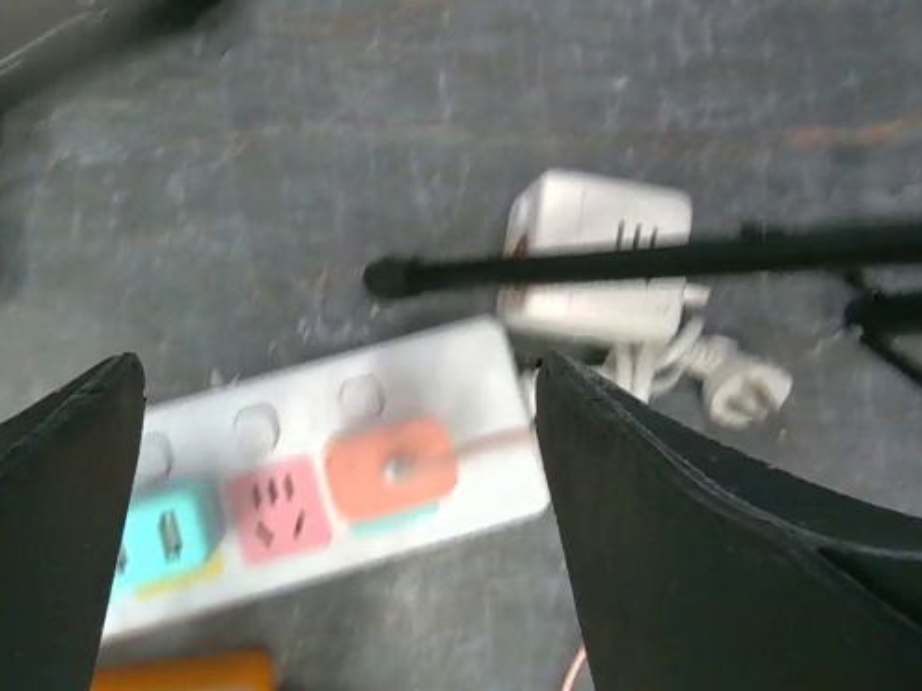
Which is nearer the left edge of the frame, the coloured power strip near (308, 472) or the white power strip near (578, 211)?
The coloured power strip
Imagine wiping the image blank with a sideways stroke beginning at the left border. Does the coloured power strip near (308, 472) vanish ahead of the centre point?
Yes
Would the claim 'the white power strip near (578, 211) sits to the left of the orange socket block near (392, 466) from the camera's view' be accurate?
No
